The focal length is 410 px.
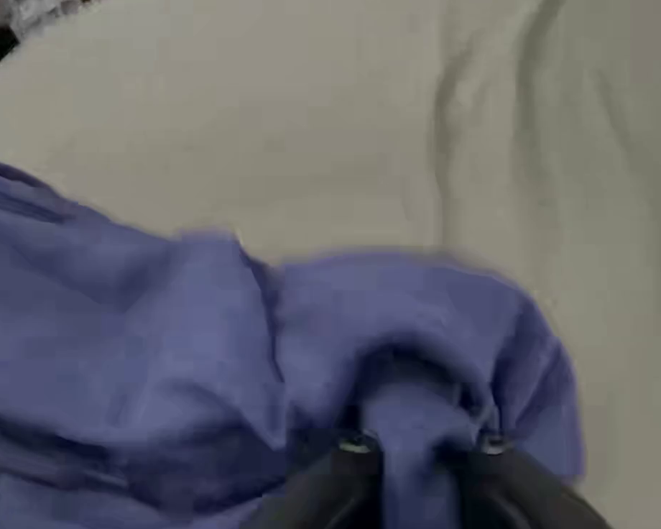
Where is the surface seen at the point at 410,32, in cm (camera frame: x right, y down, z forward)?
(6.7, -21.9, 34.1)

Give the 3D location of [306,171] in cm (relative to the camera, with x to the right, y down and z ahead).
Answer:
(-1.6, -5.8, 25.2)

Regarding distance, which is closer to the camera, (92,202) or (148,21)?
(92,202)

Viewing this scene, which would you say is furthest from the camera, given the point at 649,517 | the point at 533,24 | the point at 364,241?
the point at 533,24

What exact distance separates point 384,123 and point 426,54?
0.104 metres

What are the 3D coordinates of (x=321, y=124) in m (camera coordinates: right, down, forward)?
(-0.009, -0.098, 0.278)

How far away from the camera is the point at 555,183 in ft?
0.659

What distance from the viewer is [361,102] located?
0.929 feet

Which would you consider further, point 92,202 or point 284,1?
point 284,1

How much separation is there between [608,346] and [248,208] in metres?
0.209

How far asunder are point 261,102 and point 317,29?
142 millimetres

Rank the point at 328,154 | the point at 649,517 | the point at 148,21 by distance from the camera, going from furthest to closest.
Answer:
the point at 148,21, the point at 328,154, the point at 649,517

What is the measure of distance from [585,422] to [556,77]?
254 millimetres

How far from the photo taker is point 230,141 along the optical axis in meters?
0.293

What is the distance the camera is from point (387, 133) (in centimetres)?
25.5

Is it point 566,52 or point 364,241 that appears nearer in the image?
point 364,241

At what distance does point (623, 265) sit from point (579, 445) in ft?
0.305

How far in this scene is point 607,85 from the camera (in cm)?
24.2

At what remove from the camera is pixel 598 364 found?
144 millimetres

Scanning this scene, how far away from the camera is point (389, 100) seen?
0.911 feet

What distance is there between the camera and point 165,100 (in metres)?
0.367

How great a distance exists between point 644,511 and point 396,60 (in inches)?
13.63

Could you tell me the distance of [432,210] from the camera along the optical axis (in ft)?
0.691
